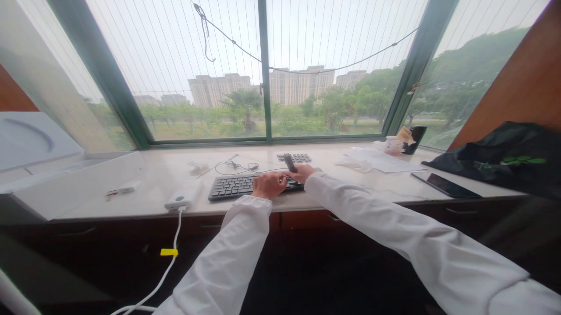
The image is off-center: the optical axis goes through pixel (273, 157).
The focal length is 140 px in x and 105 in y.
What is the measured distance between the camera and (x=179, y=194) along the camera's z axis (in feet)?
1.343

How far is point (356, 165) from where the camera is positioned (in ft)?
2.071

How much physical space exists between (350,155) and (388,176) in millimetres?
264

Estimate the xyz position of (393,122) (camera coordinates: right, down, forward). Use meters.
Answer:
(0.911, -0.347, 1.027)

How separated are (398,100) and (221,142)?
1.376m

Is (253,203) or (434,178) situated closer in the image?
(253,203)

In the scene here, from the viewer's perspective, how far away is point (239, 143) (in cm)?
112.3

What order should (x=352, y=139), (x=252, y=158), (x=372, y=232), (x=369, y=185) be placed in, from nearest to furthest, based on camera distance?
(x=372, y=232), (x=369, y=185), (x=252, y=158), (x=352, y=139)

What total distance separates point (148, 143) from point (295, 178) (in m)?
1.226

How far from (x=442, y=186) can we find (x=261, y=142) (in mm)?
957

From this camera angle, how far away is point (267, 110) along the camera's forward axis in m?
0.893

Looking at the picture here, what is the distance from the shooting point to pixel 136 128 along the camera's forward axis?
94.6 centimetres

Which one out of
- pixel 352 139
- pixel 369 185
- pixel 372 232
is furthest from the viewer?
pixel 352 139

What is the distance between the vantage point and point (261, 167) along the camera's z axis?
0.663 metres

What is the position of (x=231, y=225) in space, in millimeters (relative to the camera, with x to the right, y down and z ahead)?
(-93, 201, 301)

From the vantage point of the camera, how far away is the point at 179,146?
109.5cm

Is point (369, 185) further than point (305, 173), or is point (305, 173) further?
point (369, 185)

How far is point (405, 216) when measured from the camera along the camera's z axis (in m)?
0.224

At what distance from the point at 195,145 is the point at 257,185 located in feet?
3.184

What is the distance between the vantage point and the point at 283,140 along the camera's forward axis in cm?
108.2

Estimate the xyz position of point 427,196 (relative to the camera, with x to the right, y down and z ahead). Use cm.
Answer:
(46.5, 15.6, 40.6)

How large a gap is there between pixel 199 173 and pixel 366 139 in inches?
49.11
